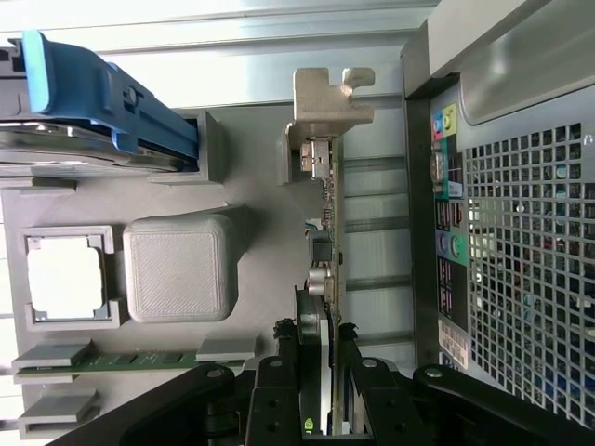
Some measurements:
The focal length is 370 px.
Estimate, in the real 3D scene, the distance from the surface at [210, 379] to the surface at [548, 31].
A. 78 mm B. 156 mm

B.

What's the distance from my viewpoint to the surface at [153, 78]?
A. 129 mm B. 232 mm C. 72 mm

B.

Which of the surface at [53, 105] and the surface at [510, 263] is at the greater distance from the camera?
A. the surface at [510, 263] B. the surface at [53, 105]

A.

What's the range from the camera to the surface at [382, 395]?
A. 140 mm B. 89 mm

B.

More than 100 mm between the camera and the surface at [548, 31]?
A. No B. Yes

B.

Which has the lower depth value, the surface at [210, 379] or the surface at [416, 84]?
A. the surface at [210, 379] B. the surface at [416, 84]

A.

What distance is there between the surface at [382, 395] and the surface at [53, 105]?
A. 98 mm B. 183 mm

A.

